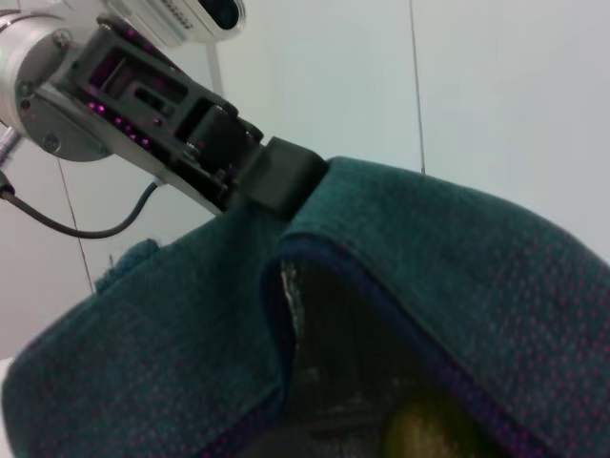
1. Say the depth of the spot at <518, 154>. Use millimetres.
451 mm.
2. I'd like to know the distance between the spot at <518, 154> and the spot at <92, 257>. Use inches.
38.4 in.
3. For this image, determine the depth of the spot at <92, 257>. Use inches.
47.3 in.
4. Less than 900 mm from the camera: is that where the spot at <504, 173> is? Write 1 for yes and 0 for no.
1
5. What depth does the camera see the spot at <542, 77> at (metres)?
0.413 m.
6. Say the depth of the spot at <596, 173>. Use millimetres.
397 mm.
